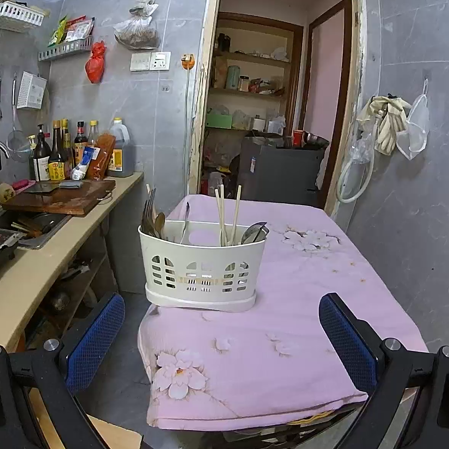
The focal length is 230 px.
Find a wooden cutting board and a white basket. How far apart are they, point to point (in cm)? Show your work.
Wooden cutting board: at (69, 201), depth ≈ 58.8 cm
White basket: at (205, 277), depth ≈ 33.1 cm
Gap across the image ≈ 45.4 cm
Depth gap = 58.8 − 33.1 = 25.7 cm
Total distance = √(gap across the image² + depth gap²) = √(45.4² + 25.7²) = 52.2 cm
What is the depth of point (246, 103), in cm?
206.1
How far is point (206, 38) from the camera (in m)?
0.745
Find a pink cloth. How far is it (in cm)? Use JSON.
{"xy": [266, 365], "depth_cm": 25.3}
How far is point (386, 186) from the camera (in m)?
0.836
